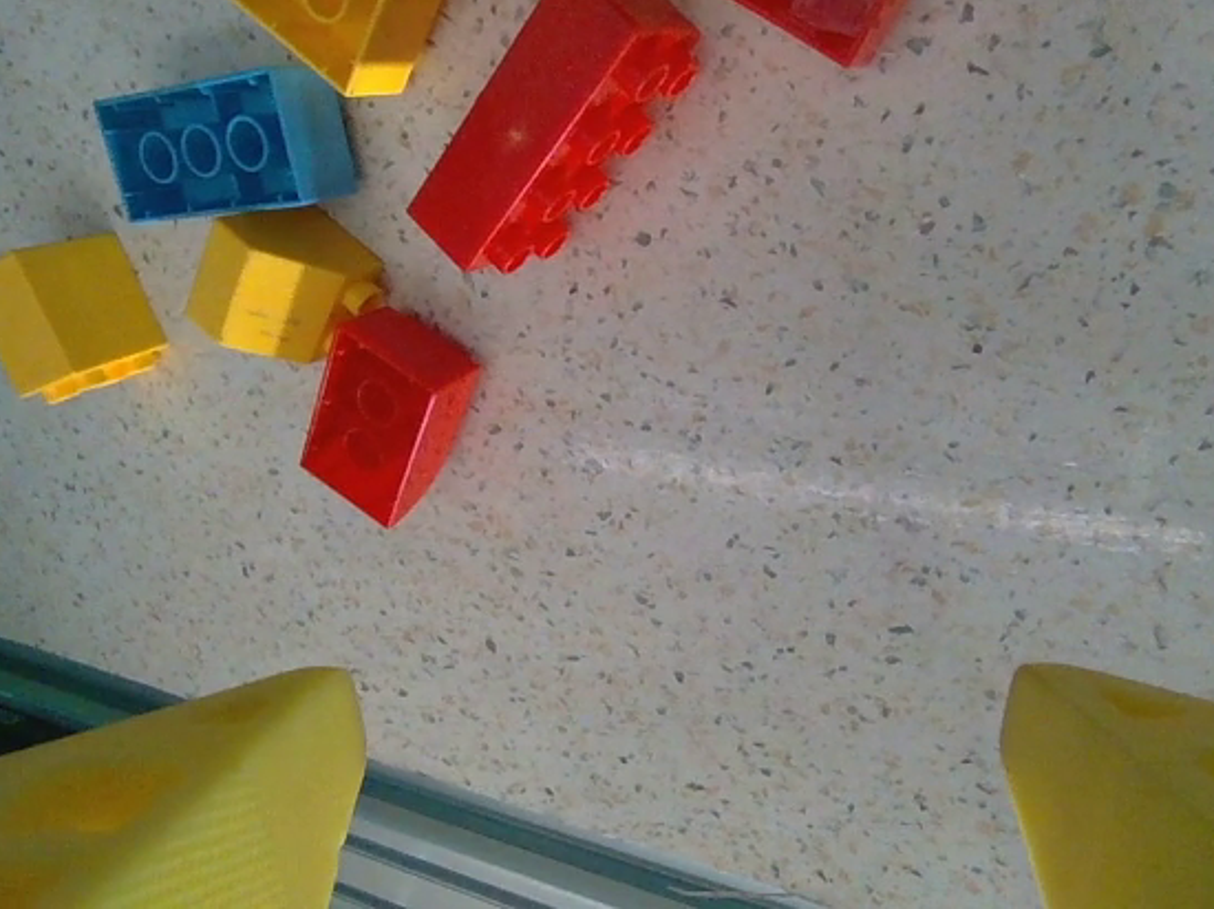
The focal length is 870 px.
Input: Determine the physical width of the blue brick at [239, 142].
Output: About 3.1 centimeters.
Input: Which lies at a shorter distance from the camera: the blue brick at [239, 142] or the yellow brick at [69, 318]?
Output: The blue brick is nearer the lens.
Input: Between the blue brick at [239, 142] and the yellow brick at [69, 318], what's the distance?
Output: I'd say 9.0 centimeters.
